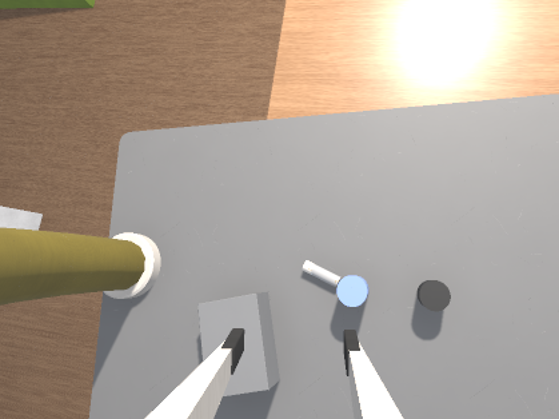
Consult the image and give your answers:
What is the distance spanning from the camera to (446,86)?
0.496 m

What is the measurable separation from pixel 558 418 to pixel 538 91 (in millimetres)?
392

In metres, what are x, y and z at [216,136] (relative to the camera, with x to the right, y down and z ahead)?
(-0.091, -0.111, 0.576)

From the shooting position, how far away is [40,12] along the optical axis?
195.2cm

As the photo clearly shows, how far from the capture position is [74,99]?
1.797m

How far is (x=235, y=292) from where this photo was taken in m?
0.526

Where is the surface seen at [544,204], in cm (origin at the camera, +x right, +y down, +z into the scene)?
(32.9, -0.6, 43.9)

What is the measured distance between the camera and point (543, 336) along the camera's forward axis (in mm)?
418

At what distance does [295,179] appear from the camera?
1.743 ft

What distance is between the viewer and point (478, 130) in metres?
0.475

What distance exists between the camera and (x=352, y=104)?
1.732 feet
